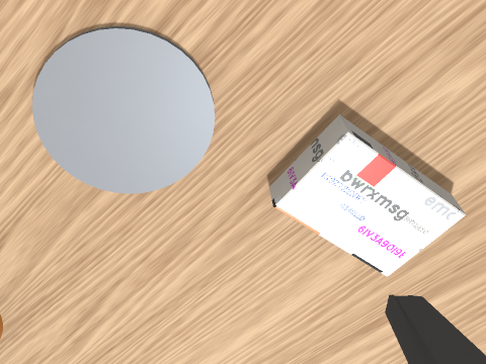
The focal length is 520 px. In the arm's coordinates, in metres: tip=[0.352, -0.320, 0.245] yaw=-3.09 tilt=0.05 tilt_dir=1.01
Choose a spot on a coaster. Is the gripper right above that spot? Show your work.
Coaster: pixel (124, 109)
Spot straight below the gripper: (194, 28)
Error right in the image ~ -0.039 m
Error up in the image ~ -0.042 m
Image right, in the arm's axes = (cos(yaw), sin(yaw)) = (cos(-3.09), sin(-3.09)) = (-0.999, -0.052)
Image up, in the arm's axes = (-sin(yaw), cos(yaw)) = (0.052, -0.999)
Move = error right * image right + error up * image up = -0.039 * (-0.999, -0.052) + (-0.042) * (0.052, -0.999) = (0.037, 0.044) m
Target = tip + move = (0.352, -0.320) + (0.037, 0.044) = (0.389, -0.276) m
Distance to move = sqrt(0.037**2 + 0.044**2) = 0.057 m
Lined up (within 0.02 m)? 0.057 >= 0.02, so no
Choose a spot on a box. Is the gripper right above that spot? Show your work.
Box: pixel (363, 198)
Spot straight below the gripper: (194, 28)
Error right in the image ~ 0.092 m
Error up in the image ~ -0.090 m
Image right, in the arm's axes = (cos(yaw), sin(yaw)) = (cos(-3.09), sin(-3.09)) = (-0.999, -0.052)
Image up, in the arm's axes = (-sin(yaw), cos(yaw)) = (0.052, -0.999)
Move = error right * image right + error up * image up = 0.092 * (-0.999, -0.052) + (-0.090) * (0.052, -0.999) = (-0.097, 0.085) m
Target = tip + move = (0.352, -0.320) + (-0.097, 0.085) = (0.255, -0.235) m
Distance to move = sqrt((-0.097)**2 + 0.085**2) = 0.129 m
Lined up (within 0.02 m)? 0.129 >= 0.02, so no
